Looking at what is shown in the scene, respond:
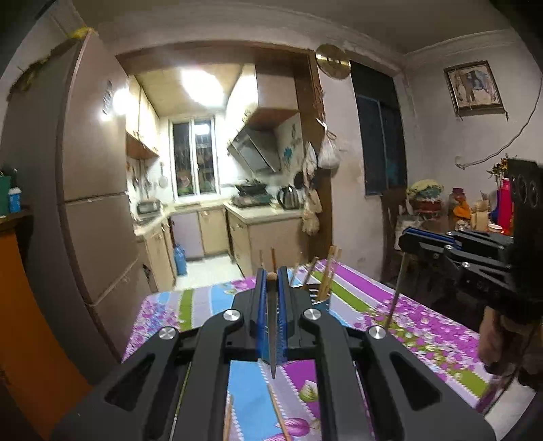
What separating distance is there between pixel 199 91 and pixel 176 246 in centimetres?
215.1

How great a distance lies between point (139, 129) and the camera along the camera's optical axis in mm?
1671

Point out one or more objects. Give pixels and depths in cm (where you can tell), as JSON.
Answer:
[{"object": "utensil holder", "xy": [322, 304], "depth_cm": 34.7}, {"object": "floral table", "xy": [424, 326], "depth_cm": 35.4}, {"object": "chopstick", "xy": [273, 339]}]

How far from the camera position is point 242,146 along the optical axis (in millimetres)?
2501

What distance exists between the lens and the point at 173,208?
282.7 centimetres

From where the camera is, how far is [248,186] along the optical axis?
7.067ft

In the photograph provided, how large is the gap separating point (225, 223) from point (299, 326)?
2.898m

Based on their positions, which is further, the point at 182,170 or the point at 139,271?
the point at 182,170

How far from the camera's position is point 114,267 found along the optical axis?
26.46 inches

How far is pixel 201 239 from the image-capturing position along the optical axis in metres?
2.877

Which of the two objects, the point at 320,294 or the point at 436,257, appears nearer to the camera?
the point at 436,257

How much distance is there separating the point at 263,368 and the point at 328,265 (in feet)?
0.805

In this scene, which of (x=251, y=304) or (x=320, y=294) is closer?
(x=251, y=304)

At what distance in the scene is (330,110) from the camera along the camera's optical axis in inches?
53.13

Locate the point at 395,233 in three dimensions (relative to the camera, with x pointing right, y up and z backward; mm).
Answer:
(1127, -84, -1664)

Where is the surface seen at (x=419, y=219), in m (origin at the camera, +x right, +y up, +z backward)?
(1.312, 0.045, -1.527)

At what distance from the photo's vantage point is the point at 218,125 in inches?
123.22

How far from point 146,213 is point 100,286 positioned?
7.692 feet
